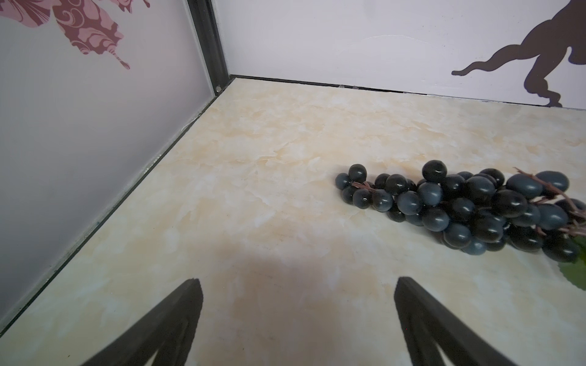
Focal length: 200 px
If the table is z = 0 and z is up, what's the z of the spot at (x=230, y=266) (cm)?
Roughly 0.0 centimetres.
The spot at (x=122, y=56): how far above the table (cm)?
Roughly 8.5 centimetres.
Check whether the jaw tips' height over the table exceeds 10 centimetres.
No.
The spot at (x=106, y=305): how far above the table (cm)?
Roughly 0.0 centimetres.
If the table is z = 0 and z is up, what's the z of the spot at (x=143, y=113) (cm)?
Roughly 1.7 centimetres.
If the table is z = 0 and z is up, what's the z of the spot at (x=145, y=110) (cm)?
Roughly 1.7 centimetres.
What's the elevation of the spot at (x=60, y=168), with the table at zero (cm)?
Roughly 2.4 centimetres.
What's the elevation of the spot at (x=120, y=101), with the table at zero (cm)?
Roughly 4.4 centimetres.
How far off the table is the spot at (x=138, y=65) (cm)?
Roughly 6.8 centimetres.
